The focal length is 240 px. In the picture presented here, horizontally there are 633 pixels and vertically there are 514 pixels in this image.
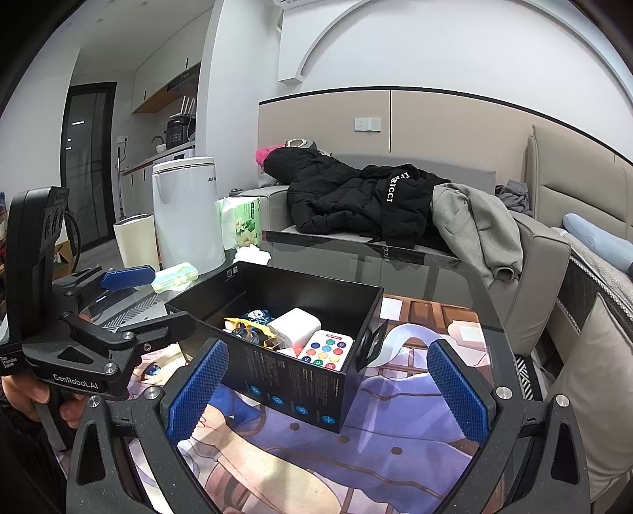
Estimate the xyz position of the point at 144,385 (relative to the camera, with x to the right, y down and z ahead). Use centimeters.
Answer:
(-18.7, 11.4, 17.6)

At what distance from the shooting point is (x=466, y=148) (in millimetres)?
1119

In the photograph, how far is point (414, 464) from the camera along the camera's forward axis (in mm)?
129

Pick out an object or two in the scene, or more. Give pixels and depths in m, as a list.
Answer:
- open black box (301, 395): 0.152 m
- white charger block (295, 326): 0.242 m
- green-and-white pill case (176, 276): 0.329 m

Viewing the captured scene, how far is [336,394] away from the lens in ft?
0.455

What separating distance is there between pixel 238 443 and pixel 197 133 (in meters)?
1.713

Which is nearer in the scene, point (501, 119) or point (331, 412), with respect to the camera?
point (331, 412)

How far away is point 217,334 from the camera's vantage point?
0.535ft

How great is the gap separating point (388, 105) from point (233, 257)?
1.376 meters

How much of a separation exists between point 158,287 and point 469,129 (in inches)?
62.68

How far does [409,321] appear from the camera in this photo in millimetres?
301

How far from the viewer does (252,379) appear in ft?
0.552

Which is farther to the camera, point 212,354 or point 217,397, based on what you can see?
point 217,397

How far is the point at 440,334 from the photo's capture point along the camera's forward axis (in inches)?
10.79

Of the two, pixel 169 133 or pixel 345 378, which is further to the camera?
pixel 169 133

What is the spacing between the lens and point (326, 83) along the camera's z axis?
1320 mm

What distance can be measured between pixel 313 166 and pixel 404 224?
59.3 centimetres

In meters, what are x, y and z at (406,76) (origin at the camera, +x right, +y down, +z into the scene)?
(0.500, -1.248, 1.086)
